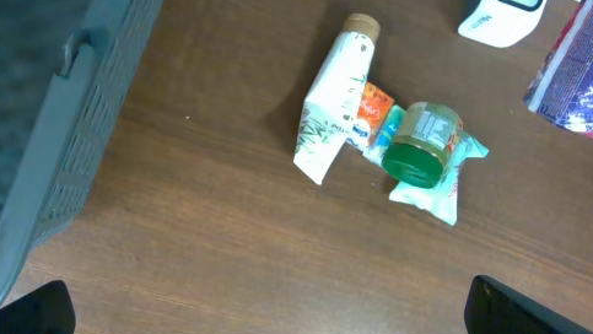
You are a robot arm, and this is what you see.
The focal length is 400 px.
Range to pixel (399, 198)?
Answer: 50.3 cm.
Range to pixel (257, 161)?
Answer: 47.9 cm.
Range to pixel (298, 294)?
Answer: 47.6 cm.
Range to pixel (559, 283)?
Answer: 57.5 cm.
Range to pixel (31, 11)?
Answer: 40.5 cm.
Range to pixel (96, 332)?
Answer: 41.3 cm.
